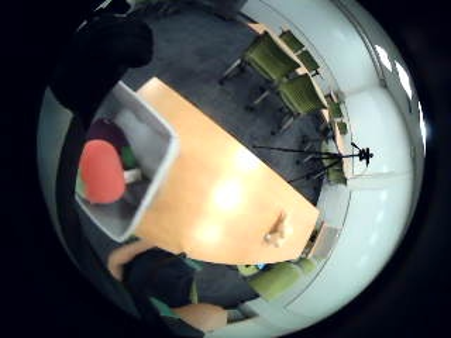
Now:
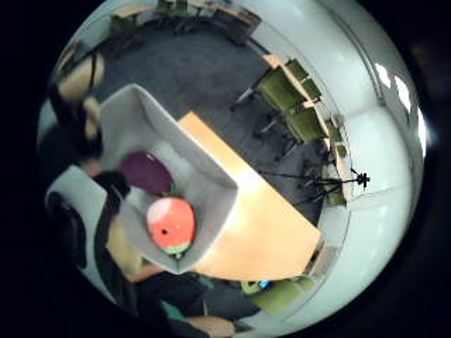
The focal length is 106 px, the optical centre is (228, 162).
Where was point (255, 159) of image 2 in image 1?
[249, 134]
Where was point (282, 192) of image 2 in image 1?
[277, 165]
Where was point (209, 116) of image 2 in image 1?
[197, 91]
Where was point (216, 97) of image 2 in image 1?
[204, 72]
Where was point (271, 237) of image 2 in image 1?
[267, 205]
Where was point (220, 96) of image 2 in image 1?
[208, 70]
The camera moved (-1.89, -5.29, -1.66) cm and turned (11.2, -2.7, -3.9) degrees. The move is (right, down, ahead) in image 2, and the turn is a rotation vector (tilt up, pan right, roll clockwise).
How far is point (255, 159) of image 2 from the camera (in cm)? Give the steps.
Same point in image 1: (249, 134)
Lens distortion: small
With the camera's turn undone = (249, 134) rotated by (-11.2, 2.7, 3.9) degrees = (255, 157)
Shift in y = 157 - 159 = -2 px, too small to triangulate
Depth ~ 126.2 cm
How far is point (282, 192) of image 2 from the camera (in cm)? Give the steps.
Same point in image 1: (277, 165)
Lens distortion: too large to triangulate
Depth ~ 129.5 cm
